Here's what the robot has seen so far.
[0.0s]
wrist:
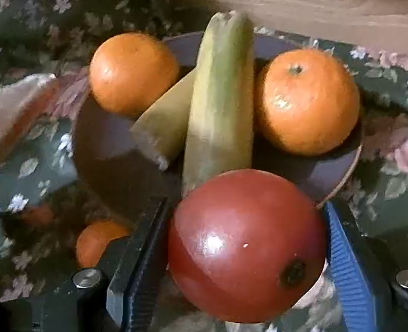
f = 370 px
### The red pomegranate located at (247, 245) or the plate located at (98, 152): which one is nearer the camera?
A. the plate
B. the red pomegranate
B. the red pomegranate

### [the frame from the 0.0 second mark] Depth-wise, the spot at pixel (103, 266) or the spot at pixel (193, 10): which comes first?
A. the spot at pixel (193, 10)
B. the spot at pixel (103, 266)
B. the spot at pixel (103, 266)

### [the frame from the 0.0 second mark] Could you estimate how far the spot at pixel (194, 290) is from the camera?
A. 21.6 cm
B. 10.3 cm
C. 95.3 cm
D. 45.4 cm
B. 10.3 cm

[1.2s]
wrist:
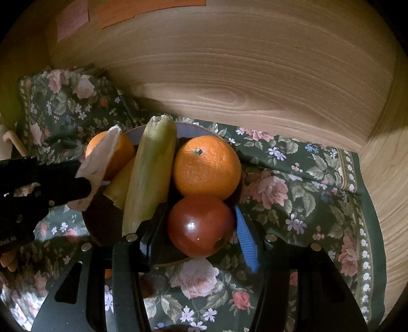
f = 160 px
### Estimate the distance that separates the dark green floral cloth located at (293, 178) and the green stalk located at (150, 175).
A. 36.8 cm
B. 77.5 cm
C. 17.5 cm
C. 17.5 cm

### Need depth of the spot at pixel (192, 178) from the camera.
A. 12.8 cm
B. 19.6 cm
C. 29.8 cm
A. 12.8 cm

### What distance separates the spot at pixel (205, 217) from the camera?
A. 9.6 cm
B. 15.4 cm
A. 9.6 cm

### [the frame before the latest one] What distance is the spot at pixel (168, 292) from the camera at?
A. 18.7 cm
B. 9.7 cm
A. 18.7 cm

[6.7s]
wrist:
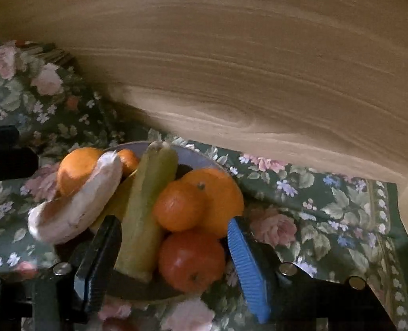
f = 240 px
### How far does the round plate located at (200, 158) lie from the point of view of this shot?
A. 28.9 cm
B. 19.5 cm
A. 28.9 cm

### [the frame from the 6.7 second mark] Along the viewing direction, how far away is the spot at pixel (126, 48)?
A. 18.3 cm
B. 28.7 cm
B. 28.7 cm

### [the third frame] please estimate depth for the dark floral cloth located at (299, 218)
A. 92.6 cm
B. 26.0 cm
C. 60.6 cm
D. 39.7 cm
B. 26.0 cm

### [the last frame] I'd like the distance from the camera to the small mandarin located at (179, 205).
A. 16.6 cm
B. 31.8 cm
A. 16.6 cm

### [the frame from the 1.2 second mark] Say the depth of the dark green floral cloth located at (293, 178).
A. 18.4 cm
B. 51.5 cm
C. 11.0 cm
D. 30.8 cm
A. 18.4 cm

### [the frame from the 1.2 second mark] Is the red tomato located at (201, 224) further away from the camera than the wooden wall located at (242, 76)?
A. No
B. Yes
A. No

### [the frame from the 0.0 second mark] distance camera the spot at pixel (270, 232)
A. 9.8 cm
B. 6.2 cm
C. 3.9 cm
A. 9.8 cm

